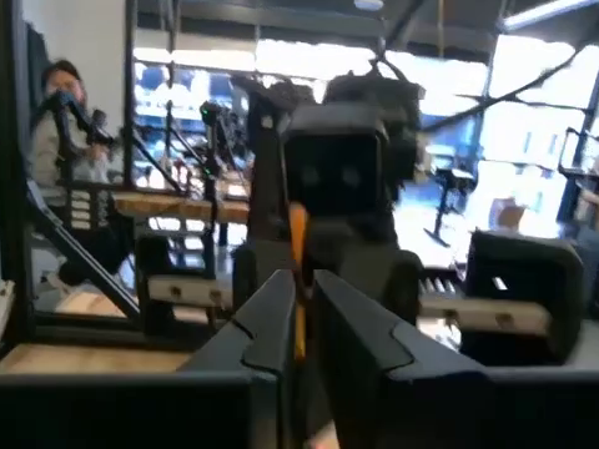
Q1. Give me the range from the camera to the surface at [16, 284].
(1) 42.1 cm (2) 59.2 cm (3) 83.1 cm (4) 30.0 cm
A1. 2

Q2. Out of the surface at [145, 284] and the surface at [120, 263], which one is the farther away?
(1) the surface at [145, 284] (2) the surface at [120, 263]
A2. 2

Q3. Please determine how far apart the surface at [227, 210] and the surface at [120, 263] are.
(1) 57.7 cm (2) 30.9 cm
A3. 1

